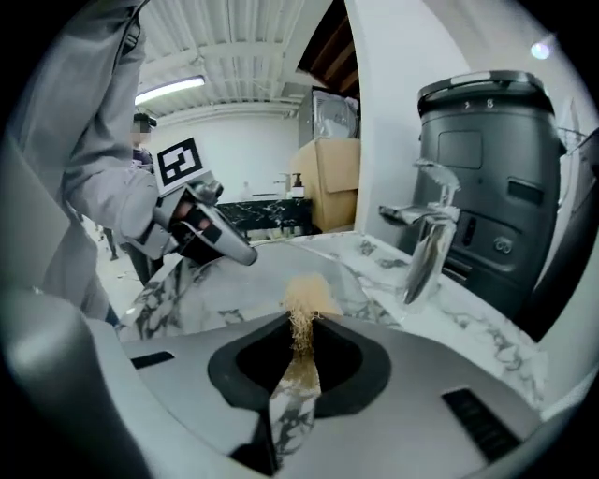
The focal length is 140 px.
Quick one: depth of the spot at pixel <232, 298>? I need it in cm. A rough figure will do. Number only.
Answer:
31
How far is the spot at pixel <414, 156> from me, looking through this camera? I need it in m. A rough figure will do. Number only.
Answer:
0.63
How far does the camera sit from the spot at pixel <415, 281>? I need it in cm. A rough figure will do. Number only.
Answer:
16
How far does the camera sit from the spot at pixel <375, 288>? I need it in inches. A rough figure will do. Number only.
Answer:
9
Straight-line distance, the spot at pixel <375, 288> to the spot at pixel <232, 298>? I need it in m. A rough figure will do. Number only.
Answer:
0.32
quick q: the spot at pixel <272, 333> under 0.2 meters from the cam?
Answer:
yes
